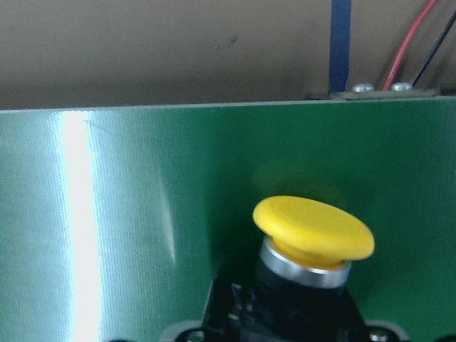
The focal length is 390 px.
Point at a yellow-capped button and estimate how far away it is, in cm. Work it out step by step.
Pixel: (318, 236)
Edge pixels: (253, 214), (371, 254)
Apparent span = √((371 - 253)² + (254 - 214)²) = 125 px
Actual span ≈ 4.3 cm
Distance from the camera = focal length · actual span / apparent span = 390 · 4.3 / 125 = 13.4 cm
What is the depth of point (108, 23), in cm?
20.7
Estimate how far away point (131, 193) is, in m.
0.151
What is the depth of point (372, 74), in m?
0.209
